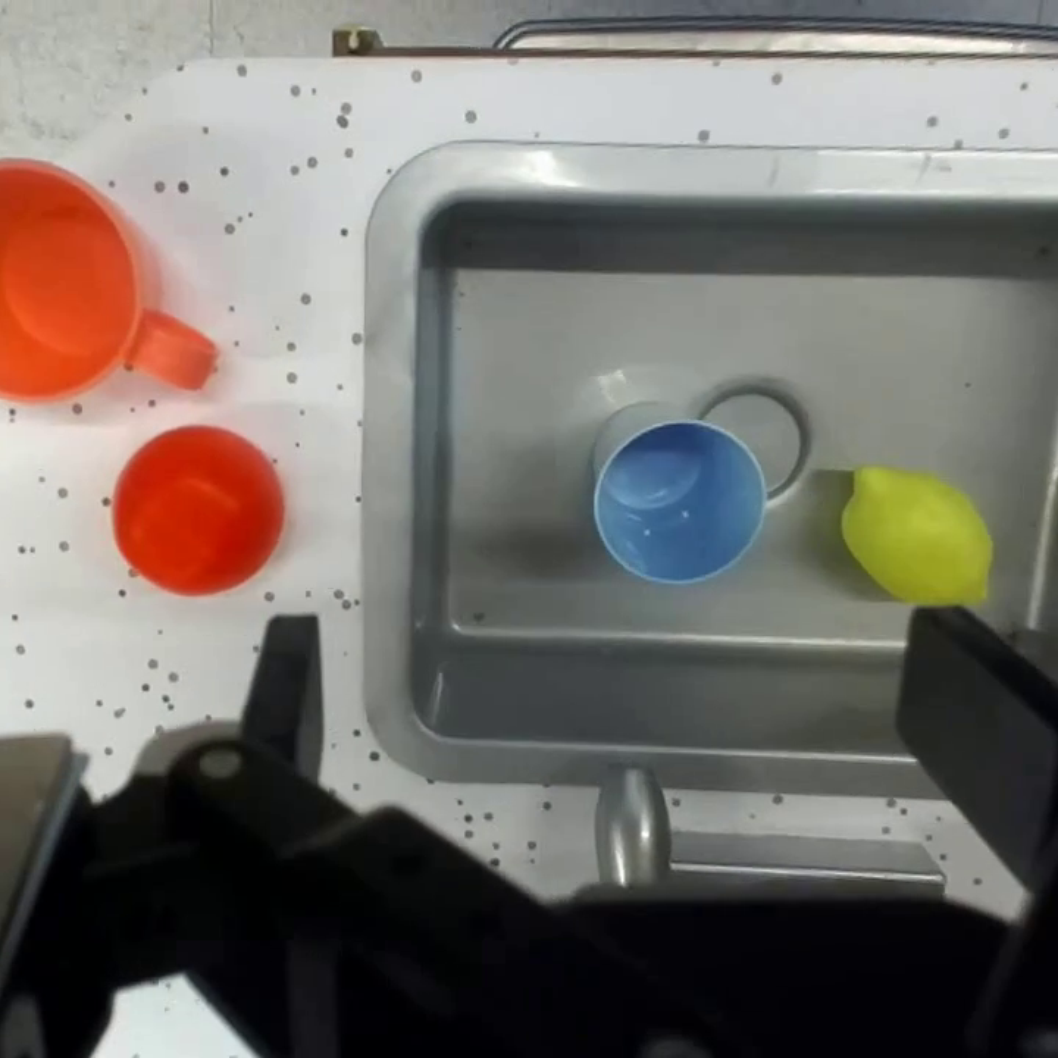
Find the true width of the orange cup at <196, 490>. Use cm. 4.6 centimetres.
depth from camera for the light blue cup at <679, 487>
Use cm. 31.7 centimetres.
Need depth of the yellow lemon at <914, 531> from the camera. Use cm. 33.4 centimetres.
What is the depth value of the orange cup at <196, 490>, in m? 0.285 metres.
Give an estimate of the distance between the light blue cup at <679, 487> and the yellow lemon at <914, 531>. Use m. 0.080 metres.
